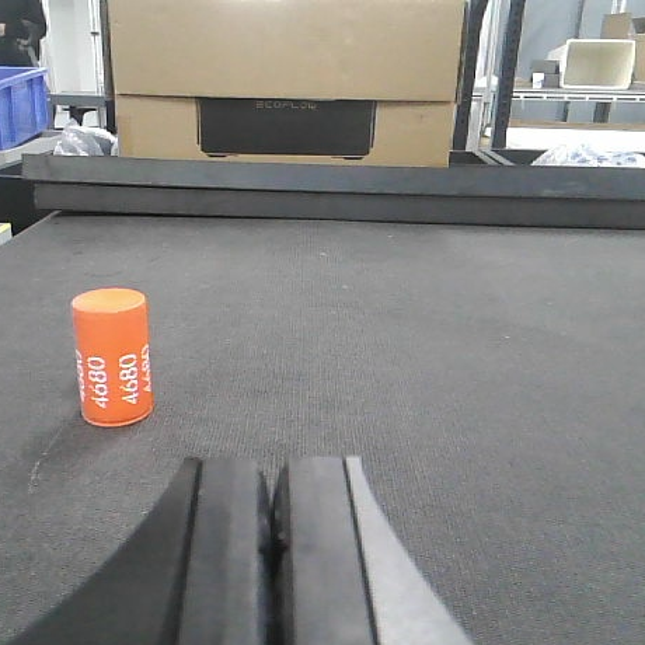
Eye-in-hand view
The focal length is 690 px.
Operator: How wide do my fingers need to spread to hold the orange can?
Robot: Around 1.7 inches.
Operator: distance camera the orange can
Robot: Around 16.5 inches.
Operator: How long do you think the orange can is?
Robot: Around 3.5 inches.
